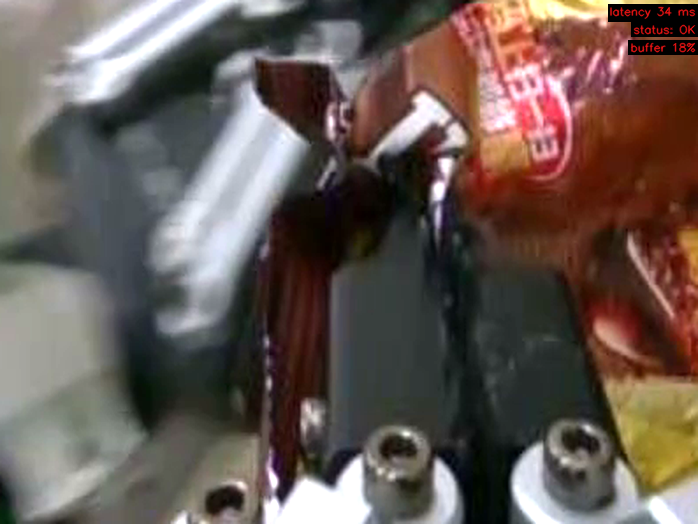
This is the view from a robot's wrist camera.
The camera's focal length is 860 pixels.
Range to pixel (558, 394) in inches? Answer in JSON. {"value_in": 4.0}
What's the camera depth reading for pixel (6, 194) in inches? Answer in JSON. {"value_in": 6.5}
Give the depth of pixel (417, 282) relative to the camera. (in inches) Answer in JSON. {"value_in": 4.8}
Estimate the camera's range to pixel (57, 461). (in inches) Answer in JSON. {"value_in": 7.2}
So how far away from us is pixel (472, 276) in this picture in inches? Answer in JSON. {"value_in": 4.8}
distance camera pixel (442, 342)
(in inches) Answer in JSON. {"value_in": 4.5}
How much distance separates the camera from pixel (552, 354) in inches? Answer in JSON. {"value_in": 4.3}
